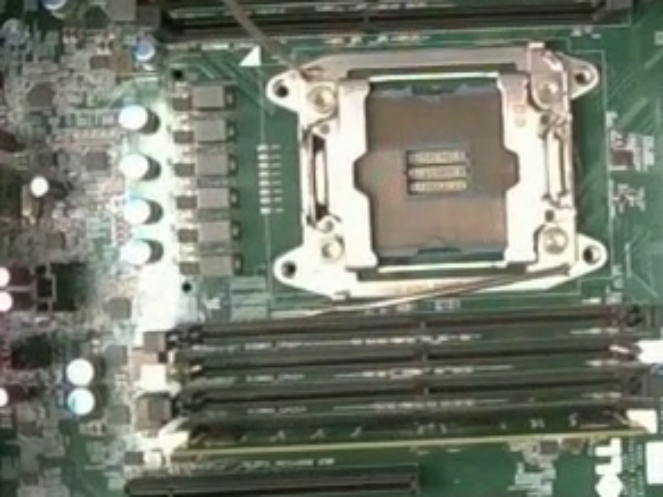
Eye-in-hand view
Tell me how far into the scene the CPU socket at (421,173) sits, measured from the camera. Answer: 276 millimeters.
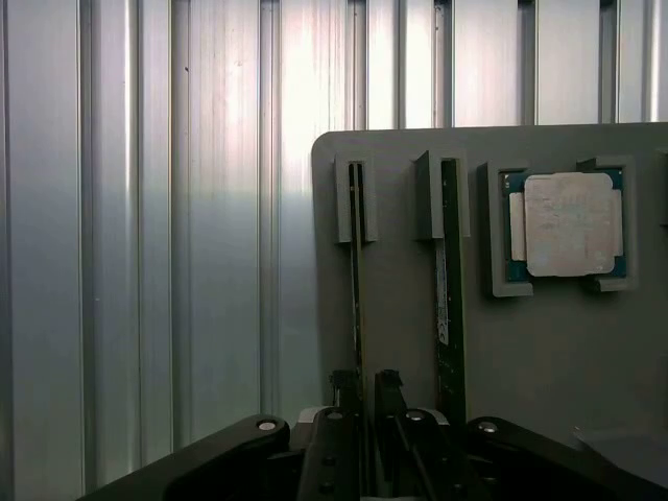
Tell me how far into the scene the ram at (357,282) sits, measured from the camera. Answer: 168 millimeters.
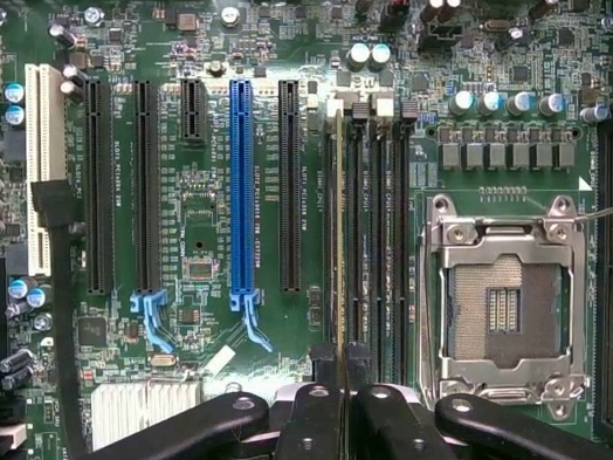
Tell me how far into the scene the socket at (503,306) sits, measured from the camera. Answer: 206 millimeters.
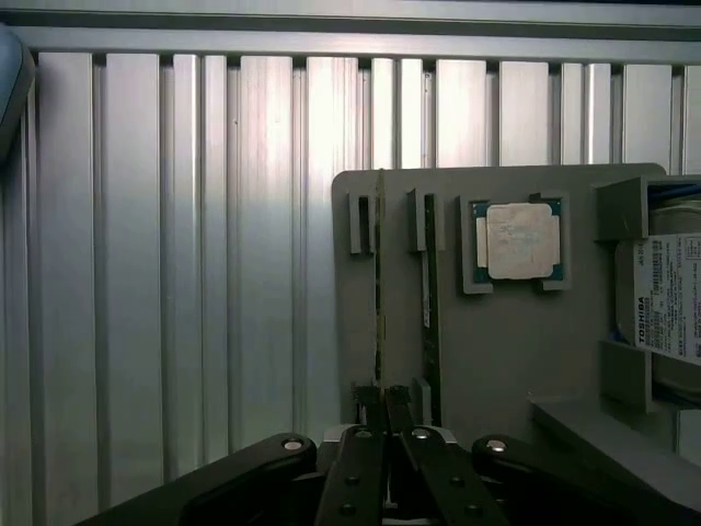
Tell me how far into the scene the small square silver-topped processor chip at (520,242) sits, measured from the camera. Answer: 246 millimeters.
